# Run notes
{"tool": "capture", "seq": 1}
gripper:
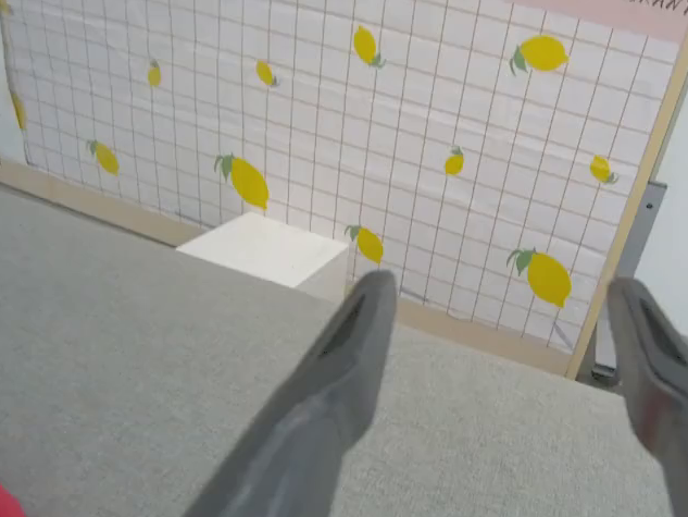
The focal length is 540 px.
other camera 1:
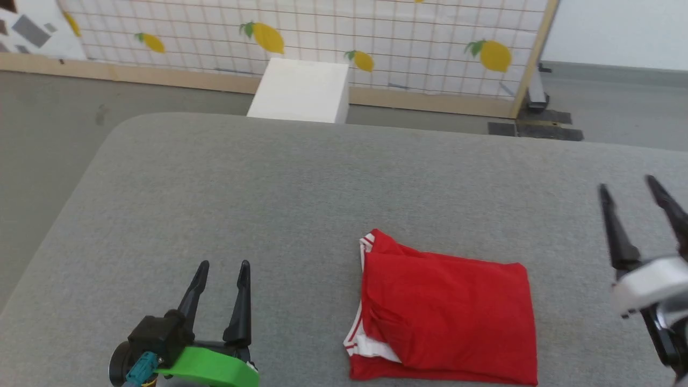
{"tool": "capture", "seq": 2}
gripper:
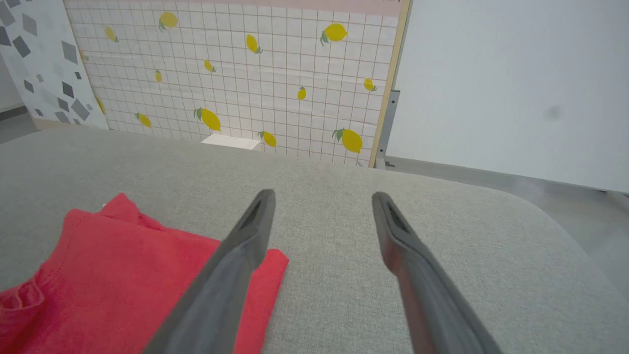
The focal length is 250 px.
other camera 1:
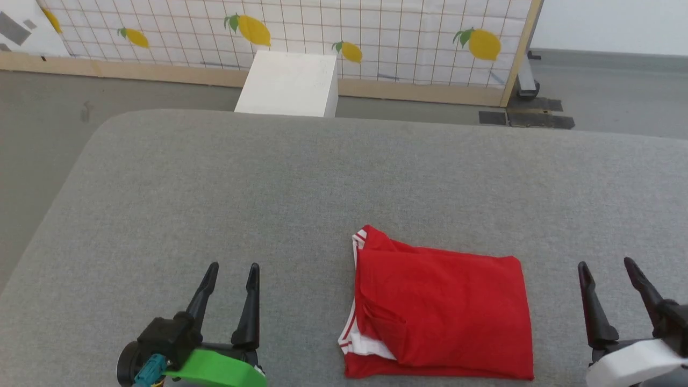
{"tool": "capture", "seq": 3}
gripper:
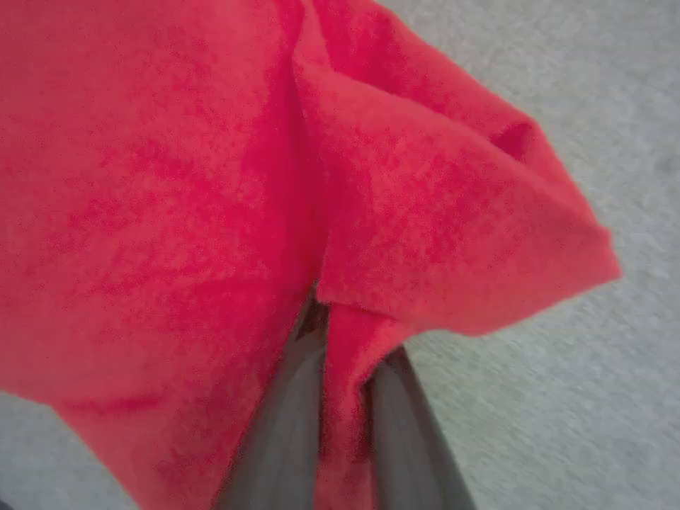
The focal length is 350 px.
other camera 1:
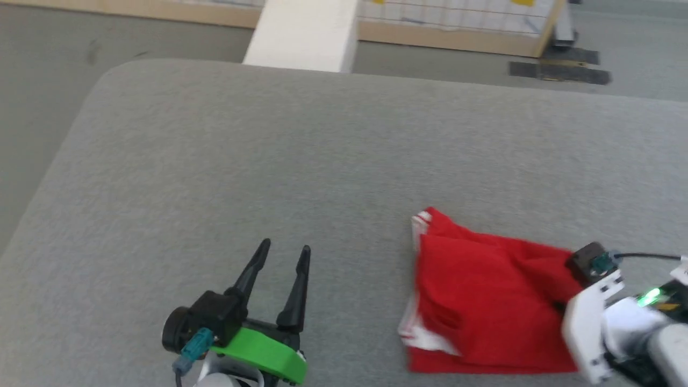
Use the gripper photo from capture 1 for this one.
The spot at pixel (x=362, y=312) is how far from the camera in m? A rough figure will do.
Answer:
0.10
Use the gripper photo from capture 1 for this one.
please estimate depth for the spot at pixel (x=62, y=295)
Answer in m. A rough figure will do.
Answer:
0.46
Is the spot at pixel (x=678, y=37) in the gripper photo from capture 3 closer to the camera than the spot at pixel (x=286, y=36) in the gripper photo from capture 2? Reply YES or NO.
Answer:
YES.
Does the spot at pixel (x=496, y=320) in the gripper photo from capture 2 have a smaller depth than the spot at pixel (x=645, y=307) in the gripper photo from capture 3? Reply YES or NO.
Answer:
NO.
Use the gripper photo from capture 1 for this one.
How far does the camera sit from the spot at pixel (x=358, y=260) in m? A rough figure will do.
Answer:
1.05
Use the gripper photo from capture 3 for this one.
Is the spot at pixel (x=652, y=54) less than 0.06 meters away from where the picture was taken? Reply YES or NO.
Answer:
NO.
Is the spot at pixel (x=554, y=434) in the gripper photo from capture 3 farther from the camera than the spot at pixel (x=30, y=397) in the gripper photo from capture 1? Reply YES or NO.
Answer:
NO.
